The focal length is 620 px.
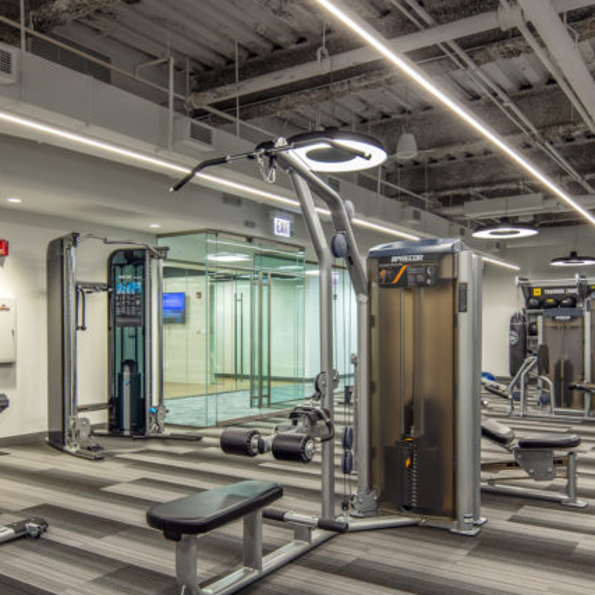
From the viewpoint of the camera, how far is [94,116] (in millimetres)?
5124

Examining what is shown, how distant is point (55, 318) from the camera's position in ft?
22.8

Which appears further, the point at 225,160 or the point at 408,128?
the point at 408,128

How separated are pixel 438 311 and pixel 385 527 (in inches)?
58.1

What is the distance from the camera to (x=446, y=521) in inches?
163

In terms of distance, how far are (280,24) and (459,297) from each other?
11.0ft

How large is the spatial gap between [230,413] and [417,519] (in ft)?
17.5

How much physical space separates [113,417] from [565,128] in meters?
6.38

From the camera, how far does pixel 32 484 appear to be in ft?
17.1

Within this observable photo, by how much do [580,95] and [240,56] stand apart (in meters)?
3.29

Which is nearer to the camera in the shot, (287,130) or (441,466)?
(441,466)

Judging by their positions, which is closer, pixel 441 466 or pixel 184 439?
pixel 441 466

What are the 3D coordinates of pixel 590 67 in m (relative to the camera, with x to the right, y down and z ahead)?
(3.14, -2.47, 6.94)

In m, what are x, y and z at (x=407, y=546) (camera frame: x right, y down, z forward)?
(0.67, 1.53, 3.79)

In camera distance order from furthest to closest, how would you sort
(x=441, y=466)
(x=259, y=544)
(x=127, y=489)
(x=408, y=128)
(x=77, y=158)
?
1. (x=408, y=128)
2. (x=77, y=158)
3. (x=127, y=489)
4. (x=441, y=466)
5. (x=259, y=544)

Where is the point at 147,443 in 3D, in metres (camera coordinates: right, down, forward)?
(-1.76, 1.71, 7.14)

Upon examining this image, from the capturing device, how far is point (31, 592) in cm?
306

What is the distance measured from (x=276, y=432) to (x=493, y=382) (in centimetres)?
437

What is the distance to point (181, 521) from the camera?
2.66 meters

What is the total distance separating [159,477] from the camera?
552 centimetres

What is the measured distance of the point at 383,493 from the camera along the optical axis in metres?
4.37

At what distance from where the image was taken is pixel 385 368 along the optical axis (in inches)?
174

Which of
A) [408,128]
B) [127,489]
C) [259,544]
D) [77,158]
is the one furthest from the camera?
[408,128]
